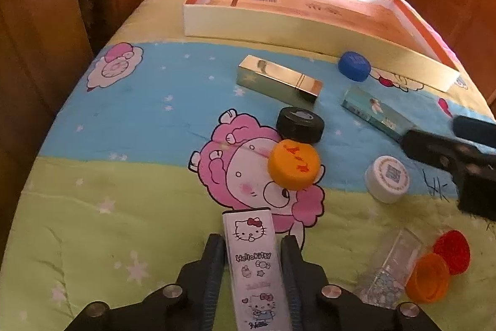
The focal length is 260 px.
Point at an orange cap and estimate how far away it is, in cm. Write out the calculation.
Pixel: (295, 165)
Opposite edges: (268, 159), (318, 172)
Size in pixels = sqrt((318 - 268)^2 + (172 - 159)^2) = 52 px
True size ≈ 2.9 cm
Distance = focal length * true size / size in pixels = 260 * 2.9 / 52 = 14.5 cm
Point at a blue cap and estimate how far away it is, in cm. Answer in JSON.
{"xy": [353, 65], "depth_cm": 20.2}
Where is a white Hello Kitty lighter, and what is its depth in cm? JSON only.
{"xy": [258, 290], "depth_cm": 10.8}
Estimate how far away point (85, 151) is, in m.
0.140
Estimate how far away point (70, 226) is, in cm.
11.6
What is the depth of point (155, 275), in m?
0.113
